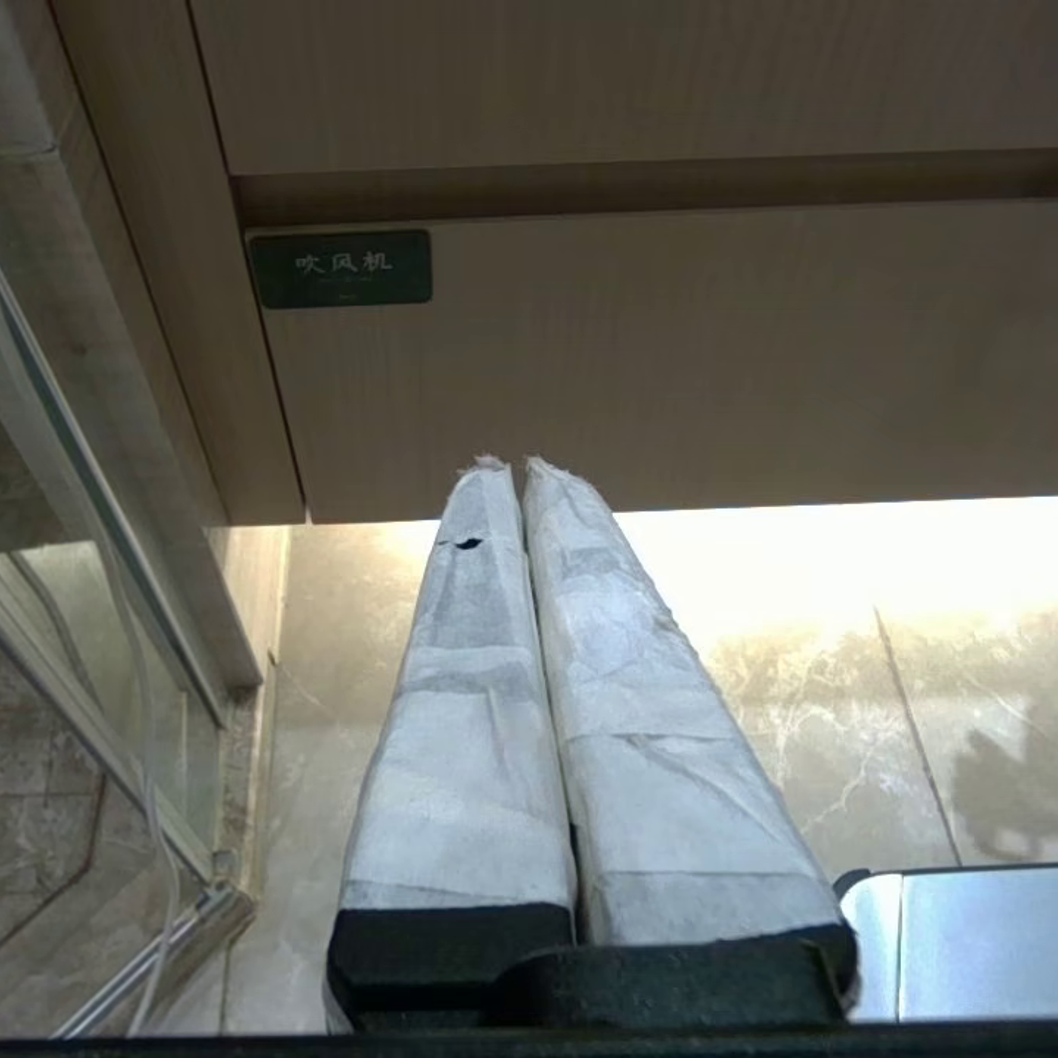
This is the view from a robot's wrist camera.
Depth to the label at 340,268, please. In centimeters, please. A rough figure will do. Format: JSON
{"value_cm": 55}
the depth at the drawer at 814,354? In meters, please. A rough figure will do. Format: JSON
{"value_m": 0.62}
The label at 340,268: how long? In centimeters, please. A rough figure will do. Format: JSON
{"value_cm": 10}
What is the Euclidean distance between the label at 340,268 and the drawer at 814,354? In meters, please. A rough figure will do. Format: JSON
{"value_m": 0.31}
